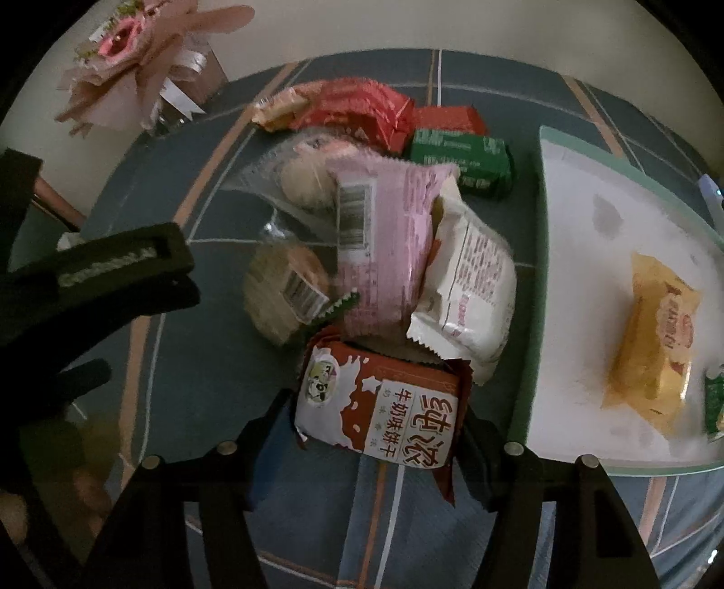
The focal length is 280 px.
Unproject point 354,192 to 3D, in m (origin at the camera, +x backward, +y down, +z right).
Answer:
(-0.115, -0.056, -0.005)

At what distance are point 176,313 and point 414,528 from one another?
9.07 inches

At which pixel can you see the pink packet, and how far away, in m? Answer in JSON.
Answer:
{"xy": [385, 236], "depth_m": 0.114}

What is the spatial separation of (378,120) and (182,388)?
24.3 cm

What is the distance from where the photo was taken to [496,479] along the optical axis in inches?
2.45

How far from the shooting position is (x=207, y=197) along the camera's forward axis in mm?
222

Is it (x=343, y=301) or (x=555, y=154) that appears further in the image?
(x=555, y=154)

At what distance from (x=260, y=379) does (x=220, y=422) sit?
0.044 metres

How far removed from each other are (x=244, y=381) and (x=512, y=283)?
0.166m

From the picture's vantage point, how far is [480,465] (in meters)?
0.069

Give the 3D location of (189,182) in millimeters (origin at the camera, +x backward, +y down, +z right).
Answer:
(-239, -152, -200)

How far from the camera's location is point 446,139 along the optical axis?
160 mm

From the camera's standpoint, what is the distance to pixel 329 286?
0.124m

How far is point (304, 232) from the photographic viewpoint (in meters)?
0.184

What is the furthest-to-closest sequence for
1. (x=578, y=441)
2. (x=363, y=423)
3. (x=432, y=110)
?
(x=432, y=110), (x=578, y=441), (x=363, y=423)

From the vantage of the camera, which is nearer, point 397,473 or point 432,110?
point 397,473

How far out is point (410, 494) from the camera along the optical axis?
5.09 inches

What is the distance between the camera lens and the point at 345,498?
5.28 inches
